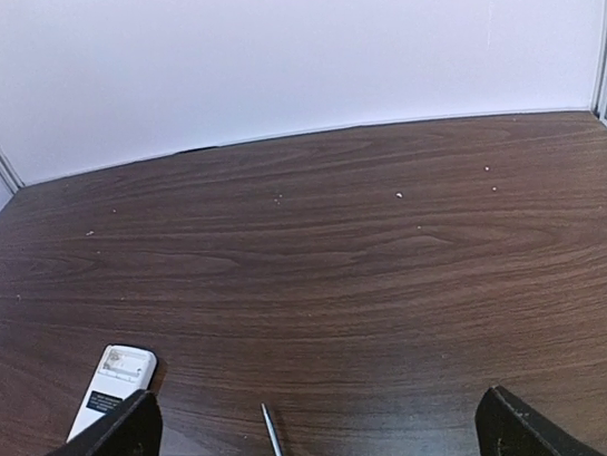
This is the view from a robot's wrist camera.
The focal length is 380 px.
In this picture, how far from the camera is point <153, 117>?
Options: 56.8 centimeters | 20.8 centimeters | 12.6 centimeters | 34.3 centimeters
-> 56.8 centimeters
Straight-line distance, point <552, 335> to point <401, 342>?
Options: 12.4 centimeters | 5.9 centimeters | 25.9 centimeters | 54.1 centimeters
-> 12.4 centimeters
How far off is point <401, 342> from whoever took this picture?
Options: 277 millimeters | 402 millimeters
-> 277 millimeters
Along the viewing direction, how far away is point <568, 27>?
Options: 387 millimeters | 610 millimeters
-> 387 millimeters
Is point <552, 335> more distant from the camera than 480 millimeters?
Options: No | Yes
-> No
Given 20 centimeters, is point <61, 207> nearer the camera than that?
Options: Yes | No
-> No
